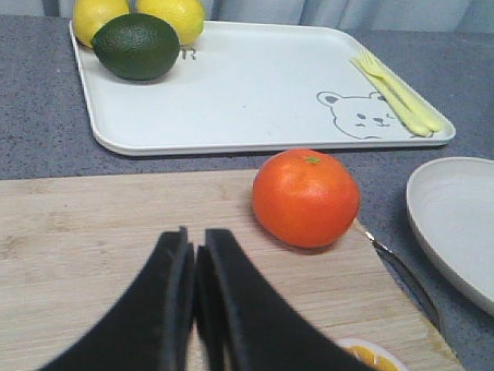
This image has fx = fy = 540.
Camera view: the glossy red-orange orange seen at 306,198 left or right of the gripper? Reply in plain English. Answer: To reach the glossy red-orange orange seen at 306,198, the hand has to go right.
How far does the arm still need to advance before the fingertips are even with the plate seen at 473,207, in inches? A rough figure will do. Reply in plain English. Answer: The plate seen at 473,207 lies ahead of the gripper tips, along the gripper axis, by 13 in.
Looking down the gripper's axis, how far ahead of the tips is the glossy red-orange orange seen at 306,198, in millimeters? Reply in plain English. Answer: For the fingertips to be even with the glossy red-orange orange seen at 306,198, the arm must advance 211 mm.
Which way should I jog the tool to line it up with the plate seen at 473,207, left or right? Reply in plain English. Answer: Measured against the claw, the plate seen at 473,207 lies right.
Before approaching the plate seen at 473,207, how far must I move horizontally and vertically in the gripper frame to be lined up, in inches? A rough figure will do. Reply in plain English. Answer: In the end effector's frame, pointing the fingers straight at the plate seen at 473,207 calls for a shift of 10 in to the right and 6 in down.
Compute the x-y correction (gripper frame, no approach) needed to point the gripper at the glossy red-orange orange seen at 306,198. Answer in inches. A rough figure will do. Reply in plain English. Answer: To center the glossy red-orange orange seen at 306,198 on the tool axis, the gripper moves 3 in to the right and 3 in down.
